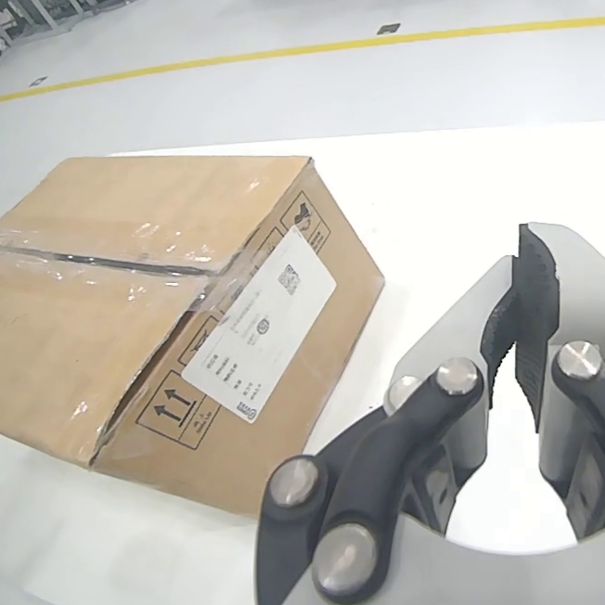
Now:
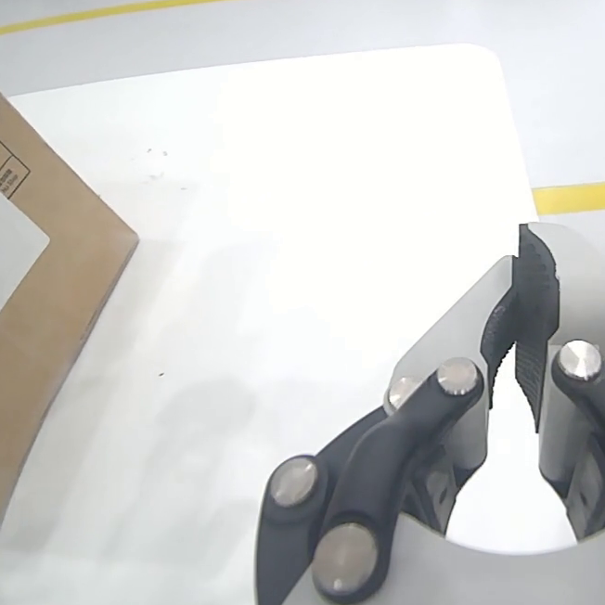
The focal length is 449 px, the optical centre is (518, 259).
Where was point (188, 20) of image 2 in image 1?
[395, 57]
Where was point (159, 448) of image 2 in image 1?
hidden
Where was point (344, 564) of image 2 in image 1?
on the gripper
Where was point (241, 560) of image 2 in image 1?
hidden
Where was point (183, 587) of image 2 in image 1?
hidden
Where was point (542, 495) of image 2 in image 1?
out of view
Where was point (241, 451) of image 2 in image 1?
hidden
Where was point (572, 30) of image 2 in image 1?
out of view
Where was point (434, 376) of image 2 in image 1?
on the gripper
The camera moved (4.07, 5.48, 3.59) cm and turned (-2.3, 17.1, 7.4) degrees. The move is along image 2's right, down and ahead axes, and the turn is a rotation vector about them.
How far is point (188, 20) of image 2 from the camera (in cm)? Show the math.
In image 1: (395, 57)
Lens distortion: too large to triangulate
Depth by eye ≈ 178.8 cm
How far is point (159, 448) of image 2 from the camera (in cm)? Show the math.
In image 1: hidden, so can't triangulate
Depth by eye ≈ 28.3 cm
